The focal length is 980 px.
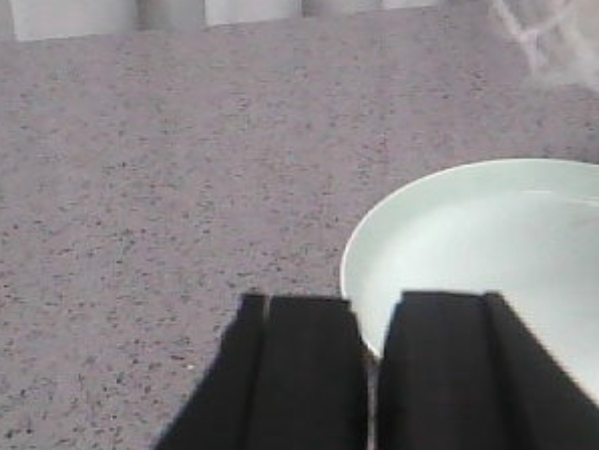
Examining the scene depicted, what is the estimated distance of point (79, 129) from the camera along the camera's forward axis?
0.58 m

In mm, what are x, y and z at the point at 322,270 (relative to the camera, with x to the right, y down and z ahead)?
(11, 21, 458)

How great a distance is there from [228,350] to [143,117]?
0.50 metres

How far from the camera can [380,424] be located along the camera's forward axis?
4.03 inches

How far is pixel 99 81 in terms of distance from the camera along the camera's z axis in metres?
0.63

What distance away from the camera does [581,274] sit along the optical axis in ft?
1.43

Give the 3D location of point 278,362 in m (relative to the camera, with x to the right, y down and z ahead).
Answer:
(-0.002, 0.013, 0.099)

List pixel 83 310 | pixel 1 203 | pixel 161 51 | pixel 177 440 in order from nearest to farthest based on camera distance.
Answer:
pixel 177 440, pixel 83 310, pixel 1 203, pixel 161 51

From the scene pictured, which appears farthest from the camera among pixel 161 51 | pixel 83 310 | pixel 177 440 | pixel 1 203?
pixel 161 51

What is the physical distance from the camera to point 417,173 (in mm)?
522

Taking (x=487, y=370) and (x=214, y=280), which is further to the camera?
(x=214, y=280)

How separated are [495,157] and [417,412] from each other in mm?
450

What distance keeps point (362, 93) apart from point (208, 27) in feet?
0.50

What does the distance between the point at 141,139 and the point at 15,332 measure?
16.4 cm

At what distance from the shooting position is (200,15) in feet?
2.42

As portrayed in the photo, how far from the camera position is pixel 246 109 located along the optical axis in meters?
0.59

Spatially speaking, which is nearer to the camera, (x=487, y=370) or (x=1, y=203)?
(x=487, y=370)

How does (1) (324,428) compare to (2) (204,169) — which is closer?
(1) (324,428)

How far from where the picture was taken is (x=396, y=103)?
589 millimetres

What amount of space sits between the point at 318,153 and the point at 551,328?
186mm

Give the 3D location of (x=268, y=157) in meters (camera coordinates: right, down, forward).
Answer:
(-0.017, -0.037, 0.544)

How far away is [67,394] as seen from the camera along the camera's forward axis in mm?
404

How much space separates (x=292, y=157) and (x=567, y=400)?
45.7 centimetres
